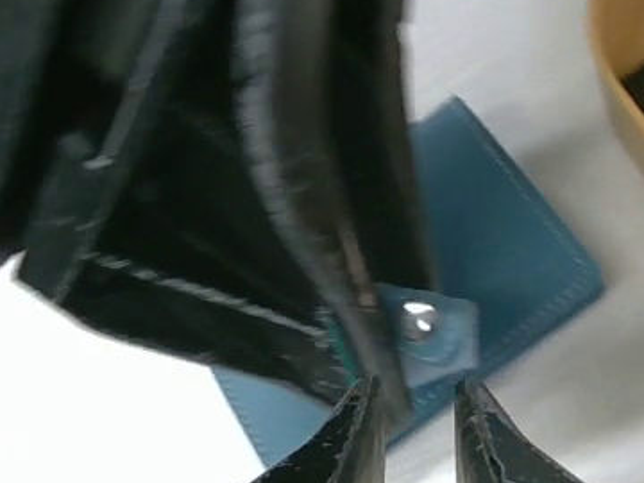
Guess how far the surface at (x=591, y=322) is from the lens. -> 8.1 inches
Estimate the camera's range to the surface at (x=131, y=342). -> 6.6 inches
i need the depth for the surface at (x=573, y=16) -> 9.3 inches
For this image, determine the depth of the surface at (x=621, y=240). -> 8.2 inches
How far does the surface at (x=510, y=322) lie from the point of view of this shot? -> 7.8 inches
Which is farther out, the surface at (x=45, y=190) or the surface at (x=190, y=460)? -> the surface at (x=190, y=460)
In three-dimensional space, how far apart are the surface at (x=510, y=322) and the surface at (x=45, y=190)? -> 4.6 inches
